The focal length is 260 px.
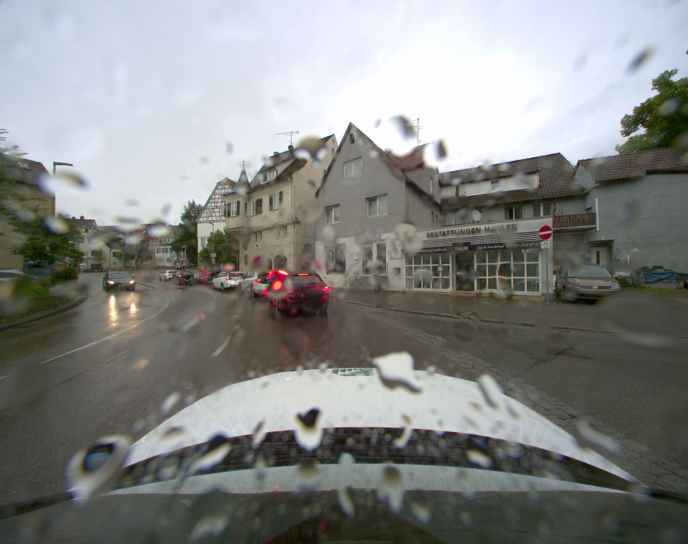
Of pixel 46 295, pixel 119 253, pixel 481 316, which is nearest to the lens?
pixel 481 316

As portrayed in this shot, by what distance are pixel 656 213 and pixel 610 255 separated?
11.1 feet

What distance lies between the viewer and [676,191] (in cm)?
1624

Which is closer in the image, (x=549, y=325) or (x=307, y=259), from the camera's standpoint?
(x=549, y=325)

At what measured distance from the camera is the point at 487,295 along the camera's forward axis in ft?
41.6

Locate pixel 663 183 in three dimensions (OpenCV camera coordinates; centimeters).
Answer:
(2018, -550, 1649)

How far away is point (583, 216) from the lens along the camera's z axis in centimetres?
1841

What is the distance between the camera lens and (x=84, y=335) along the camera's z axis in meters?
6.82

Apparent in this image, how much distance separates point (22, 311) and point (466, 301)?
1699cm

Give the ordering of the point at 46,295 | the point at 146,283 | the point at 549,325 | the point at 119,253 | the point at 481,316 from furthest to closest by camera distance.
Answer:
the point at 119,253 → the point at 146,283 → the point at 46,295 → the point at 481,316 → the point at 549,325

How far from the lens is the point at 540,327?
272 inches

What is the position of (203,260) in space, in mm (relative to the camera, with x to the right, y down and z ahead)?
(-25402, -1705, 45170)

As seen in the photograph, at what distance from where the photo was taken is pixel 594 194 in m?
18.3

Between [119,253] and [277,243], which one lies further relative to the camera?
[119,253]

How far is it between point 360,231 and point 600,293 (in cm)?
1254

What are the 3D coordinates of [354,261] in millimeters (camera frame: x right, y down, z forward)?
(391, -645, 18052)

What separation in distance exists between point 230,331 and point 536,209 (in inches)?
952

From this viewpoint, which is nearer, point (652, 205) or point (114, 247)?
point (652, 205)

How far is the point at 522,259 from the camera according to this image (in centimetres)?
1249

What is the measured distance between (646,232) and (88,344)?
27.9 m

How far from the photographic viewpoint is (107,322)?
8.36m

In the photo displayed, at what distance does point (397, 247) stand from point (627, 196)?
16.1 metres

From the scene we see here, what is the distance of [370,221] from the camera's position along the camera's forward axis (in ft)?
56.9
